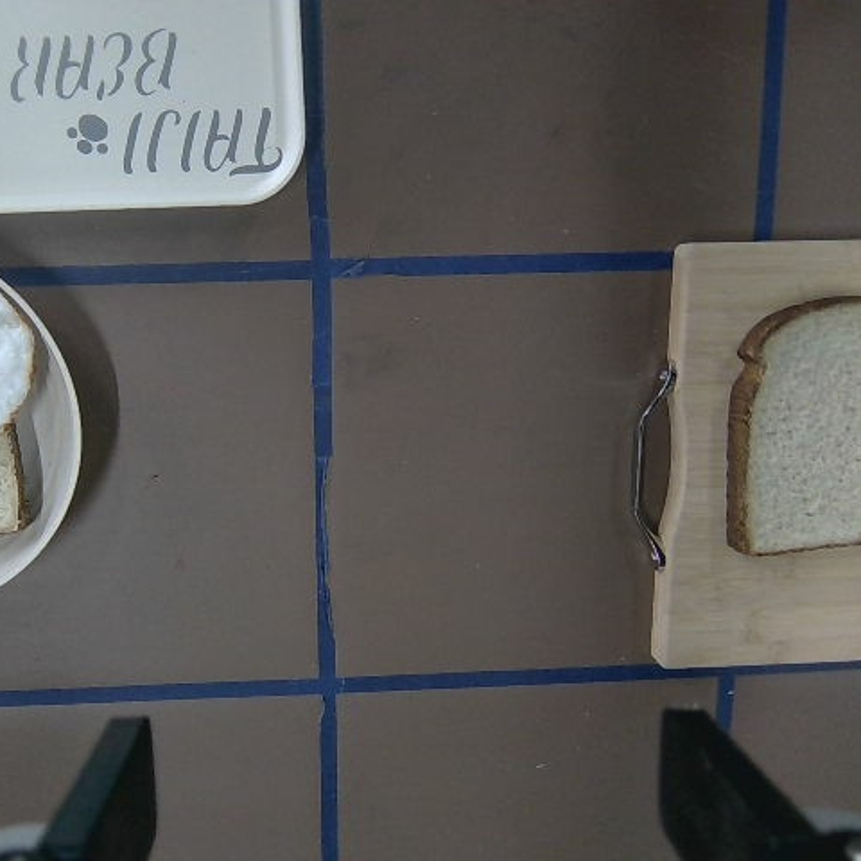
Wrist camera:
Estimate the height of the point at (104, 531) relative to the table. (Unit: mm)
Measured up from the table, the point at (104, 531) is at 0 mm.
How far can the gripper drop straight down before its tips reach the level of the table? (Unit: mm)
The fingertips are 304 mm off the table.
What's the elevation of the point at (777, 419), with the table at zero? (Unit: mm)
Relative to the table, the height of the point at (777, 419) is 23 mm.
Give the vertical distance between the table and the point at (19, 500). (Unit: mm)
Relative to the table, the height of the point at (19, 500) is 15 mm.
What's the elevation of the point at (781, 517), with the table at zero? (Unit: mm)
The point at (781, 517) is 23 mm above the table.
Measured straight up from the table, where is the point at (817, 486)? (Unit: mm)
Relative to the table, the height of the point at (817, 486) is 22 mm.
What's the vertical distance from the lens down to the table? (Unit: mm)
The camera is 449 mm above the table.
